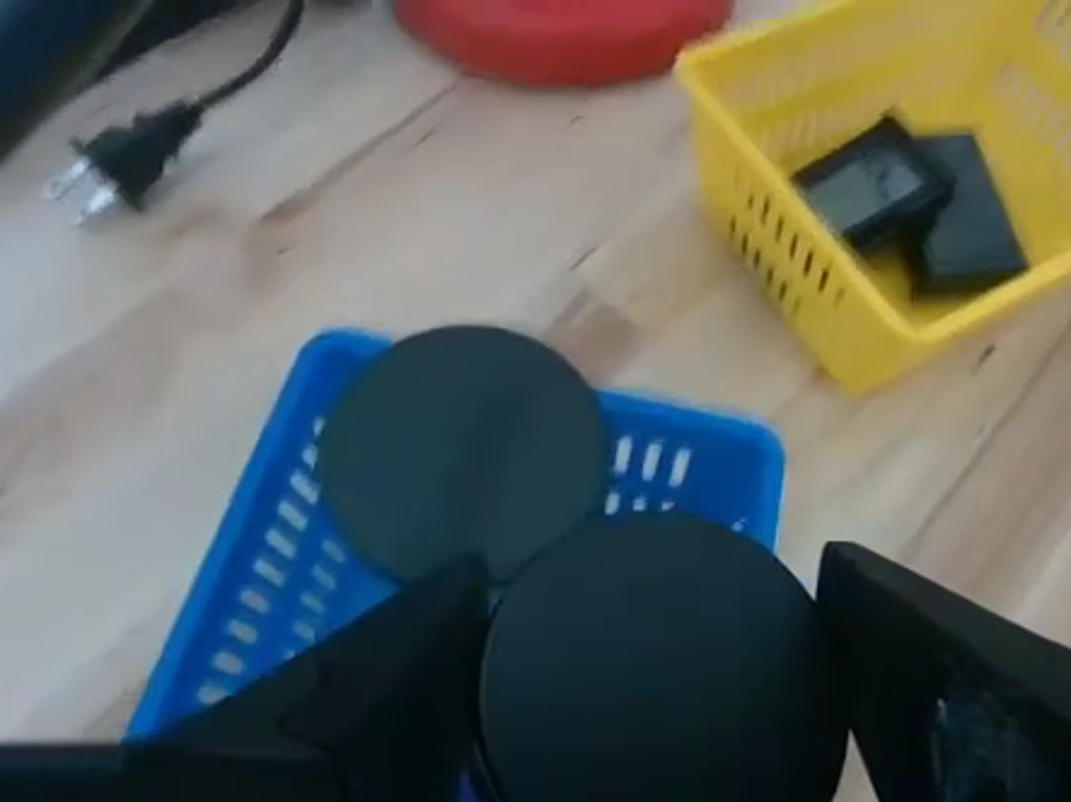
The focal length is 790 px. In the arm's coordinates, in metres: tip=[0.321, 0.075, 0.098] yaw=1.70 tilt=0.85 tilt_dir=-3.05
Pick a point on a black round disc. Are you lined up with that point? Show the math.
Black round disc: at (644, 682)
Spot straight below the gripper: (662, 578)
Gap right in the image ≈ -0.004 m
Gap up in the image ≈ -0.017 m
Image right, in the arm's axes = (cos(yaw), sin(yaw)) = (cos(1.70), sin(1.70)) = (-0.129, 0.992)
Image up, in the arm's axes = (-sin(yaw), cos(yaw)) = (-0.992, -0.129)
Move = gap right · image right + gap up · image up = -0.004 · (-0.129, 0.992) + (-0.017) · (-0.992, -0.129) = (0.017, -0.002) m
Target = tip + move = (0.321, 0.075) + (0.017, -0.002) = (0.338, 0.073) m
Length of the move = √(0.017² + (-0.002)²) = 0.017 m
Lined up (within 0.02 m)? 0.017 < 0.02, so yes
